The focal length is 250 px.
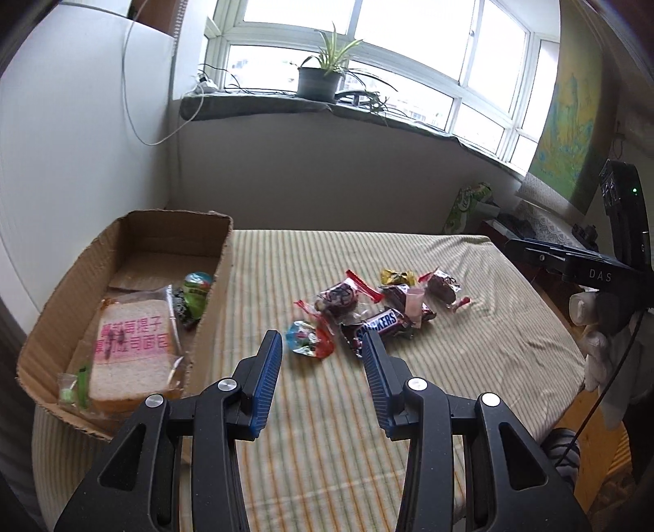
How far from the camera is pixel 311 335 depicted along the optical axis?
23.4 centimetres

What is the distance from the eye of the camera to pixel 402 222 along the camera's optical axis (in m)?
0.969

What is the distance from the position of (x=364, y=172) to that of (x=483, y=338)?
659 mm

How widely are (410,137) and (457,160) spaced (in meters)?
0.249

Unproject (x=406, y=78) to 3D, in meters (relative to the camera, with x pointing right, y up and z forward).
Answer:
(0.543, 1.246, 1.192)

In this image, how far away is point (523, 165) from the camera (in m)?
1.544

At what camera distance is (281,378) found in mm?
207

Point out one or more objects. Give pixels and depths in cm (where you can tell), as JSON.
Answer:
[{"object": "green jelly cup", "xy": [196, 290], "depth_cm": 22.9}, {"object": "yellow candy", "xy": [396, 277], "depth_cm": 34.1}, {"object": "cardboard box", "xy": [135, 228], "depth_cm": 26.8}, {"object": "round blue-red candy", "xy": [309, 339], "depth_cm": 22.7}, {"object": "wrapped bread slice", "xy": [131, 351], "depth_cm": 15.0}, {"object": "small green packet", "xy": [72, 388]}]

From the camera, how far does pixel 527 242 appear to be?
0.156 metres

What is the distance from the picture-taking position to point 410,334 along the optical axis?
274mm

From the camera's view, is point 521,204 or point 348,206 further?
point 521,204

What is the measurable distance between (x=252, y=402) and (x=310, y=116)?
747mm

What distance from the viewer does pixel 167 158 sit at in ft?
1.933

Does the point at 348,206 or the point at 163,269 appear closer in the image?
the point at 163,269

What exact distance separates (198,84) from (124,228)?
779 millimetres

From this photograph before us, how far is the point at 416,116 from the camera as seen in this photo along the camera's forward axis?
4.557 ft

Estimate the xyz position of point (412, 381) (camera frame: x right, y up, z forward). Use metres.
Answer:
(0.031, -0.037, 0.076)

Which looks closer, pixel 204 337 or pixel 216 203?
pixel 204 337
